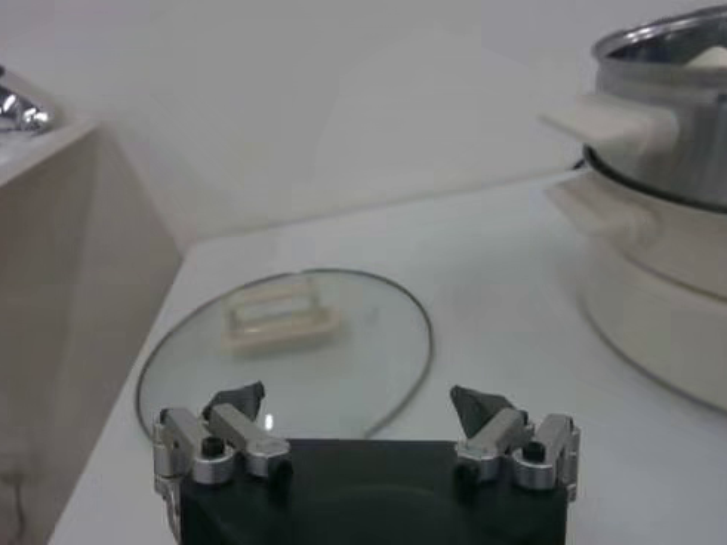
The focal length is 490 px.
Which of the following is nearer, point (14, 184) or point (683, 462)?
point (683, 462)

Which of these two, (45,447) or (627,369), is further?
(45,447)

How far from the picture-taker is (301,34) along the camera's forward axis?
0.597 m

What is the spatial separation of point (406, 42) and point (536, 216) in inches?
10.73

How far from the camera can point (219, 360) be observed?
0.462 meters

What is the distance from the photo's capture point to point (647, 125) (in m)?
0.271

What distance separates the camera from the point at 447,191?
0.721 m

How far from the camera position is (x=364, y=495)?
0.134 meters

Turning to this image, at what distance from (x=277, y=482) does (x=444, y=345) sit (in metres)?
0.315

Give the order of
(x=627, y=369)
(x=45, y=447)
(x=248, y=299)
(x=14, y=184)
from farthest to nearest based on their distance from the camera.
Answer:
(x=45, y=447) > (x=14, y=184) > (x=248, y=299) > (x=627, y=369)

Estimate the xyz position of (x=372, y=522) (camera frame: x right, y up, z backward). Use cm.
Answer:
(0.2, -6.4, -12.4)

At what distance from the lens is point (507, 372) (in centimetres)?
39.9

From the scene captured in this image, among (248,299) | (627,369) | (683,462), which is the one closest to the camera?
(683,462)

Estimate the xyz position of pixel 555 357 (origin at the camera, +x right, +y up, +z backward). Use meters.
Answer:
(0.157, -0.070, -0.405)

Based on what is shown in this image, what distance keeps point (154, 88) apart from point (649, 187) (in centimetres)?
57.0

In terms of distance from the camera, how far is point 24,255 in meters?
0.711

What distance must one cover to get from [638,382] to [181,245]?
614mm

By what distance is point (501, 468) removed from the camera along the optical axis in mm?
150

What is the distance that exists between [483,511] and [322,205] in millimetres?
614

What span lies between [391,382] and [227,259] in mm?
339

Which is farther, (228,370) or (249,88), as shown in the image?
(249,88)

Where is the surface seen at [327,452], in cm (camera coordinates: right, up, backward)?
(-1.2, -5.8, -15.5)

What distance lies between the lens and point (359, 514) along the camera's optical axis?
12.6 cm
